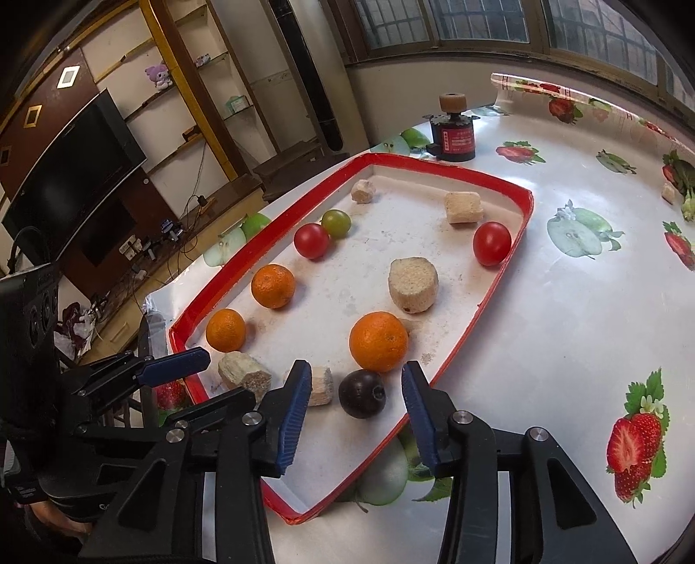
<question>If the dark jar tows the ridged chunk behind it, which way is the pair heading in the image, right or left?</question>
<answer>right</answer>
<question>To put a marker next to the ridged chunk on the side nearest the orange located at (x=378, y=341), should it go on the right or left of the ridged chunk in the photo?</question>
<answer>right</answer>
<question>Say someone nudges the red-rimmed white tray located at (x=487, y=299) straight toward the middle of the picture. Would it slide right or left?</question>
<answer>left</answer>
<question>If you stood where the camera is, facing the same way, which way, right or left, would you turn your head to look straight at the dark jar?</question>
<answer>right</answer>
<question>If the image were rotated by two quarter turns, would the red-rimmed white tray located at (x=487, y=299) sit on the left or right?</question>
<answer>left</answer>
